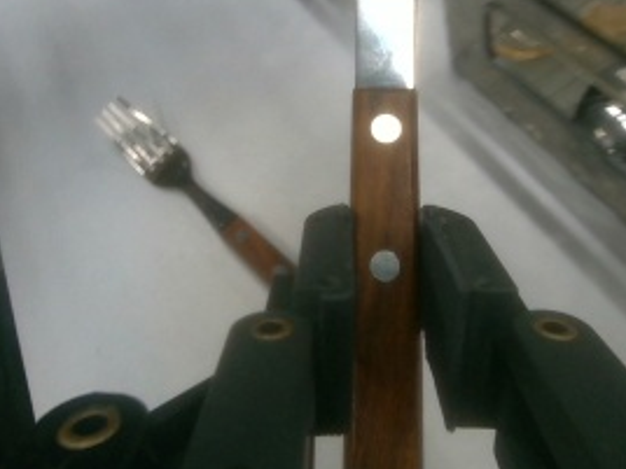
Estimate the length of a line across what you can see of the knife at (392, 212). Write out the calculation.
Actual size: about 1.1 cm
Edges: (353, 212), (416, 212)
Apparent size = 416 - 353 = 63 px
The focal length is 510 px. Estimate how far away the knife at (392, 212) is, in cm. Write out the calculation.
Depth = focal length * actual size / apparent size = 510 * 1.1 / 63 = 8.9 cm
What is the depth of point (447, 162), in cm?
22.3
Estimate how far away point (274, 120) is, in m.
0.260
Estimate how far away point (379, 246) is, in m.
0.085
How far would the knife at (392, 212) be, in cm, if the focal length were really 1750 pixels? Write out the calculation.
Depth = focal length * actual size / apparent size = 1750 * 1.1 / 63 = 30.6 cm
